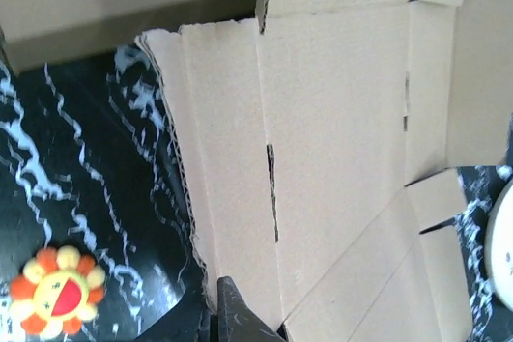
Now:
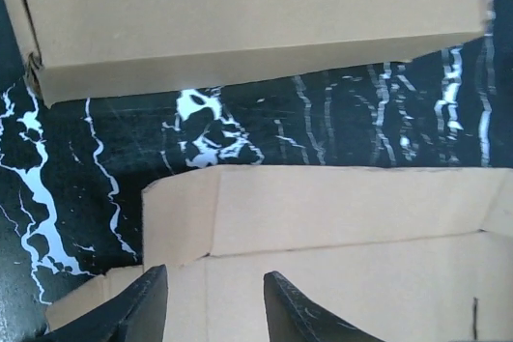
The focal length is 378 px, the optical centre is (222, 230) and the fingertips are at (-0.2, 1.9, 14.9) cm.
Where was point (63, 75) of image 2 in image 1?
[21, 47]
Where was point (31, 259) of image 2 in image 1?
[25, 190]
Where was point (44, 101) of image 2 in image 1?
[13, 70]
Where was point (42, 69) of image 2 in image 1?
[5, 42]
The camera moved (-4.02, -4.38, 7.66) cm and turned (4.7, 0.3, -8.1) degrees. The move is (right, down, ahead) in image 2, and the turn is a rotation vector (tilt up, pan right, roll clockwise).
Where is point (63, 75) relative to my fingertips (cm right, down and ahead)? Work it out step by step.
Same point in image 1: (21, 47)
Lens distortion: small, but the shift is too small to rely on once the turn is undone
Depth by eye ≈ 15.5 cm
Right of the camera = (x − centre x) × depth / focal length = (63 − 222) × 15.5 / 378 = -6.5 cm
Down from the camera = (y − centre y) × depth / focal length = (75 − 230) × 15.5 / 378 = -6.4 cm
From the fingertips = (right, down, depth) − fingertips = (-6.5, -6.4, 15.5) − (-0.2, 1.9, 14.9) = (-6.3, -8.3, 0.6) cm
Would closing now pinch that exact spot? no
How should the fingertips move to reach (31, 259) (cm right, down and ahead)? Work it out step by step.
Same point in image 1: (25, 190)
Lens distortion: small
Corrected for the turn = (25, 190) rotated by (-4.7, -0.3, 8.1) degrees = (30, 194)
Shift in y = 194 − 259 = -65 px
Pixels from centre = 194 − 230 = -36 px
Depth = (focal length × move down − pixels from centre × move ahead) / shift = (378 × (-4.38) − (-36) × 7.66) / (-65) = (-1655.64 − (-275.76)) / (-65) = -1379.88 / (-65) = 21.2 cm
Right of the camera = (x − centre x) × depth / focal length = (31 − 222) × 21.2 / 378 = -10.7 cm
Down from the camera = (y − centre y) × depth / focal length = (259 − 230) × 21.2 / 378 = 1.6 cm
From the fingertips = (right, down, depth) − fingertips = (-10.7, 1.6, 21.2) − (-0.2, 1.9, 14.9) = (-10.5, -0.3, 6.3) cm
Would closing now pinch that exact spot? no
